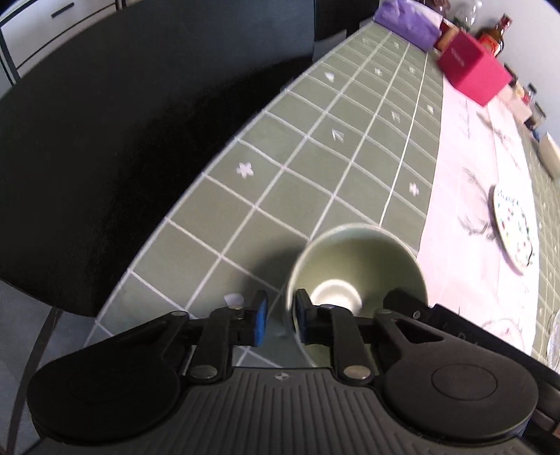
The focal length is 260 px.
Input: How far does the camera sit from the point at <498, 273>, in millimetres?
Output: 240
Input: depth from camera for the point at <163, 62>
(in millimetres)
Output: 151
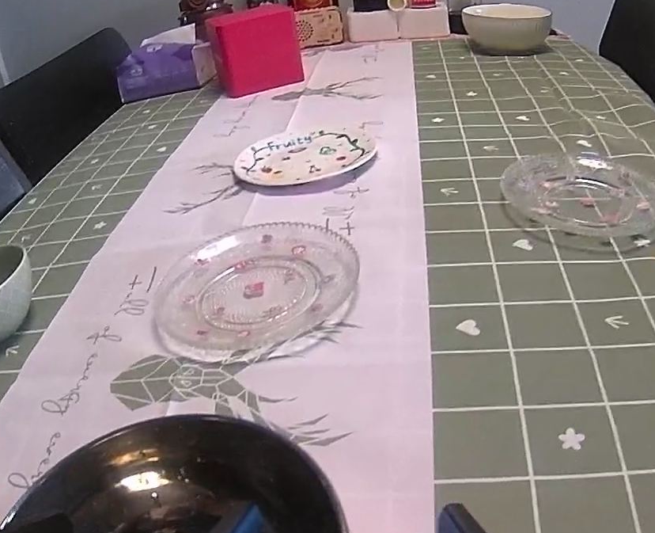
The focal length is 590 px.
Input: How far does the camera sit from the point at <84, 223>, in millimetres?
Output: 575
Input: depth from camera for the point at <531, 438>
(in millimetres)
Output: 280
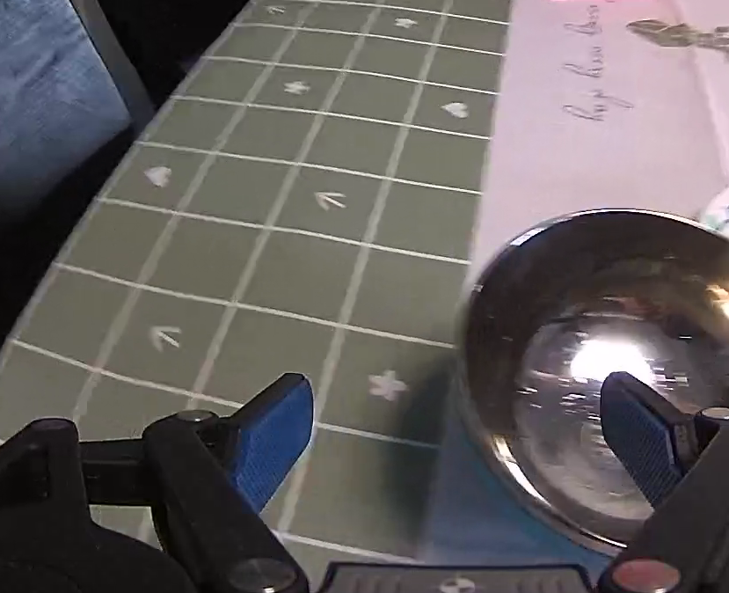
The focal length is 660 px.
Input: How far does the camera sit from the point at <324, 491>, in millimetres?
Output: 229
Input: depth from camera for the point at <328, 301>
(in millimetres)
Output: 282
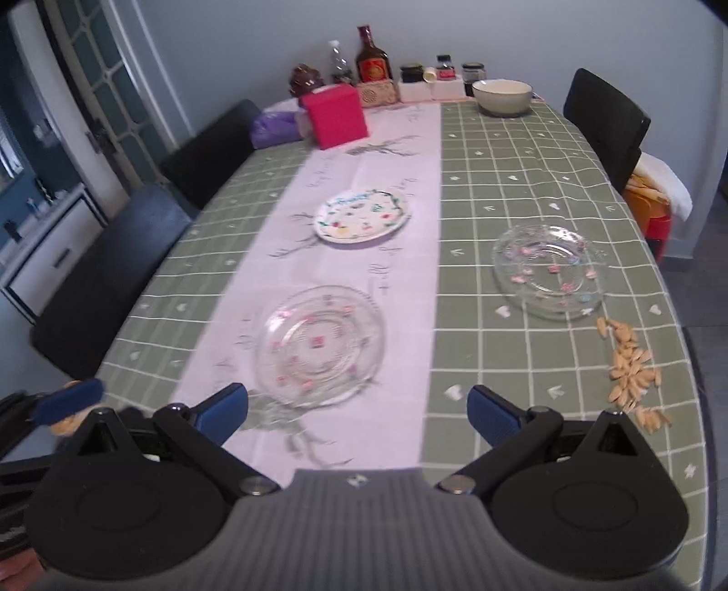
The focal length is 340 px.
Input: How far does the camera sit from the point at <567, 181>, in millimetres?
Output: 450
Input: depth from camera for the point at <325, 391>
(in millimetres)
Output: 324
